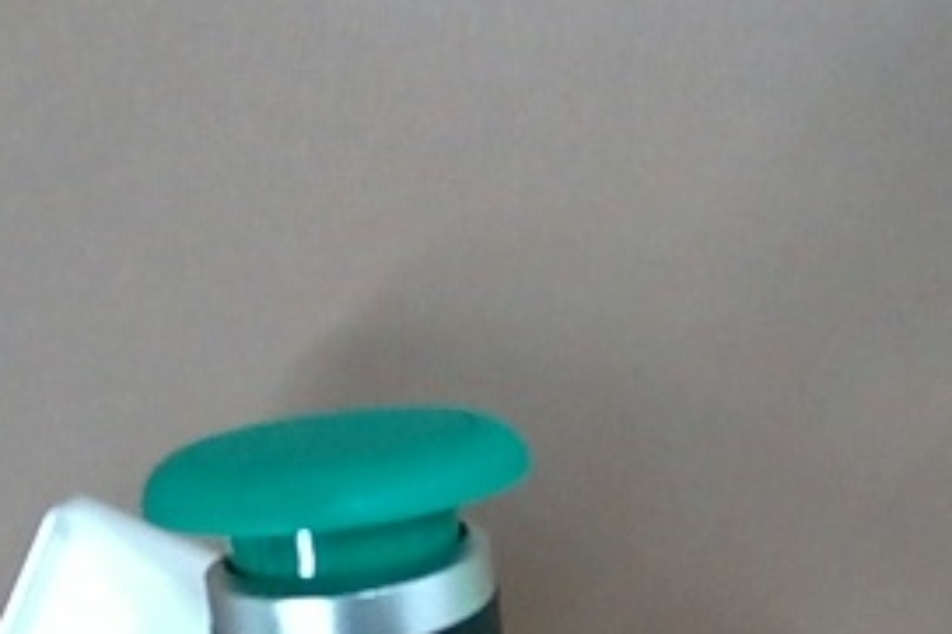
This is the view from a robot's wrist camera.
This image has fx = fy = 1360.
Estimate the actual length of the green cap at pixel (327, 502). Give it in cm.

3.6 centimetres

